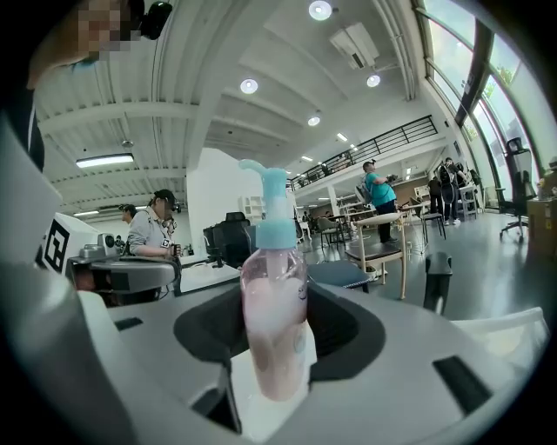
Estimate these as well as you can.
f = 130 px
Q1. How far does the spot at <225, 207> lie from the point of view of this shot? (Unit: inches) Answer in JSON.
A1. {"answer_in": 125.6}

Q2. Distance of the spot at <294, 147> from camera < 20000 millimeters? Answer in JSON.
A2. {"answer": true}

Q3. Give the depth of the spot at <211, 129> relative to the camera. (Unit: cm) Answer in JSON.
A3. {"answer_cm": 453.0}

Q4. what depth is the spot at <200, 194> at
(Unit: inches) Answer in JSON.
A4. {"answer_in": 107.1}

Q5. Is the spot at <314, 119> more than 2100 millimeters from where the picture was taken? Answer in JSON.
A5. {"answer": true}

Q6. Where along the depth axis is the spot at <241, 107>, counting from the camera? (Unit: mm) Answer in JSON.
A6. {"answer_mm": 4055}

